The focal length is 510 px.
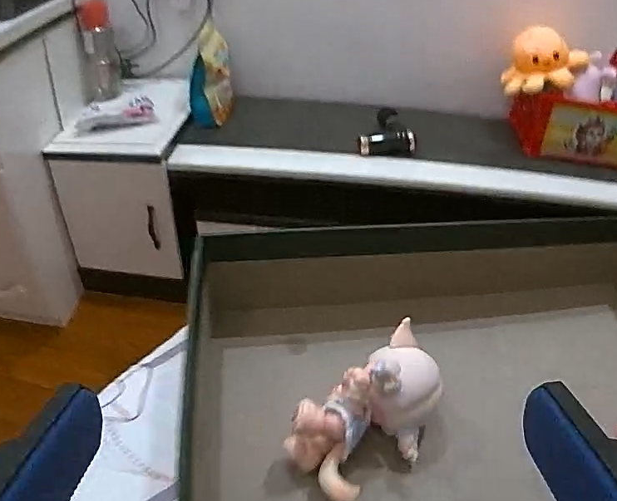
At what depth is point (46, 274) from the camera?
109.9 centimetres

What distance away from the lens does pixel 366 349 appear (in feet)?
0.90

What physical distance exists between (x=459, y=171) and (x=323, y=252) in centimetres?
82.9

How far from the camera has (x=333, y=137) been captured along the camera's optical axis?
1121 mm

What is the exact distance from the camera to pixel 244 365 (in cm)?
26.3

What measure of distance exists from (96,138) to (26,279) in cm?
37.7

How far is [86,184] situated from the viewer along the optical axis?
1065mm

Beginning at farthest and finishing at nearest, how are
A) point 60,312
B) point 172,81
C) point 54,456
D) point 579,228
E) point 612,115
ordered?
point 172,81 > point 60,312 > point 612,115 > point 579,228 > point 54,456

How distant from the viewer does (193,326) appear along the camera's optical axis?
0.22 metres

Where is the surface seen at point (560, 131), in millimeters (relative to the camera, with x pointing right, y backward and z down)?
(577, -1054, -270)

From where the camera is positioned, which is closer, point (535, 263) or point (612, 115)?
point (535, 263)

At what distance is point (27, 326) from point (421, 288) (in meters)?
1.21

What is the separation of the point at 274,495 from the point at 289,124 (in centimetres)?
104.8

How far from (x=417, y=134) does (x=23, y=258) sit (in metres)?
0.95

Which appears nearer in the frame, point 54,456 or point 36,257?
point 54,456

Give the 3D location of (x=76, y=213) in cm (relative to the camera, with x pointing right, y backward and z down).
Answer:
(-54.6, -112.3, -8.4)

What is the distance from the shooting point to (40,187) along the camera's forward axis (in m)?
1.03

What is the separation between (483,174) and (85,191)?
87.3cm

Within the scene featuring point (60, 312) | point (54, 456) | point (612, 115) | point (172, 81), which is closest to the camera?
point (54, 456)

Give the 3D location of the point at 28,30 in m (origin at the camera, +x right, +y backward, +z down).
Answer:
(-0.588, -0.888, -0.459)

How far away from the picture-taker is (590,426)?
0.278 feet

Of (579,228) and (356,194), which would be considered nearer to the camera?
(579,228)

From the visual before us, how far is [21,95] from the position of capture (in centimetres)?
90.8
